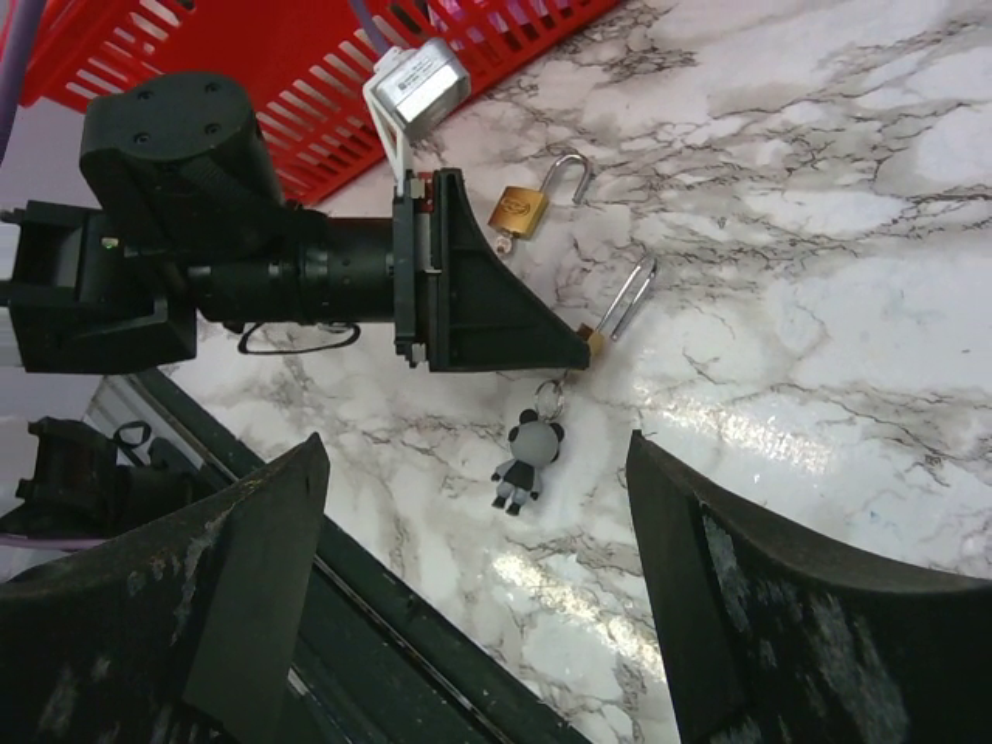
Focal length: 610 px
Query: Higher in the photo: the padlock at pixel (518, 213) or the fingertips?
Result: The padlock at pixel (518, 213).
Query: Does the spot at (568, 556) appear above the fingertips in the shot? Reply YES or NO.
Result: NO.
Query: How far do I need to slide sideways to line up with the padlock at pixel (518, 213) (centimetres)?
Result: Right: 2.0 cm.
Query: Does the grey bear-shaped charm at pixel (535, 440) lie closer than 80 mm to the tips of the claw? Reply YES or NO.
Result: NO.
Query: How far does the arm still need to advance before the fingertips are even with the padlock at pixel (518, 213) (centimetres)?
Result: 26.7 cm.
